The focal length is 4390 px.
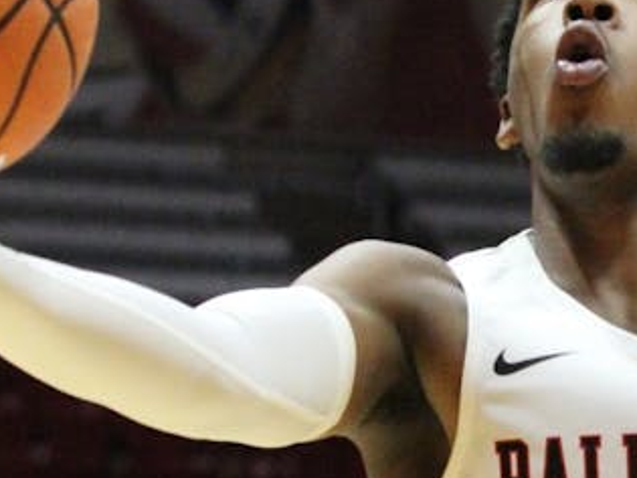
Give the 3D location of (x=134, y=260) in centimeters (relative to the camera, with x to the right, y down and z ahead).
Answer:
(-112, 13, 2677)

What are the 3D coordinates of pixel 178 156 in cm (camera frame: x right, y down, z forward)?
(-88, -52, 2788)

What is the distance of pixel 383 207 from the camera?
27.5 metres

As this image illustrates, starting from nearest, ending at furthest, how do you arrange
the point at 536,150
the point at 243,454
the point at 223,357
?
the point at 223,357 → the point at 536,150 → the point at 243,454

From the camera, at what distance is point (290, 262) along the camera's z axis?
2661 cm

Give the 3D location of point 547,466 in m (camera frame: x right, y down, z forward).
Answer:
(0.31, 0.30, 5.86)

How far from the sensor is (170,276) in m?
26.5

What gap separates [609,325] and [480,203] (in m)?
21.6

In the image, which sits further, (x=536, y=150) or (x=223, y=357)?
(x=536, y=150)

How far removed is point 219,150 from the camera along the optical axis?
2802 centimetres

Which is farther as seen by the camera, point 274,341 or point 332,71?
point 332,71

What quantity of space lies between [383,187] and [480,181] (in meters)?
0.70

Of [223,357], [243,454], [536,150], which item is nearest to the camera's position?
[223,357]

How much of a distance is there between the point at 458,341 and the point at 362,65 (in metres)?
20.8

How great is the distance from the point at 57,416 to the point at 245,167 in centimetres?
418

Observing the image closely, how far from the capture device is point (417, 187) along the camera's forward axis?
91.0 feet

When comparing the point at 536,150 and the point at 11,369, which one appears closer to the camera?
the point at 536,150

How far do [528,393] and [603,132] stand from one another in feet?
1.72

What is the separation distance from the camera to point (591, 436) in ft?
19.2

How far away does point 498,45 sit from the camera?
288 inches

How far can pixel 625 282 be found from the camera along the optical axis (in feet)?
20.8

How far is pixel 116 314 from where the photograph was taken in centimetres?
503

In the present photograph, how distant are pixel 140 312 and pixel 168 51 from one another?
21185mm
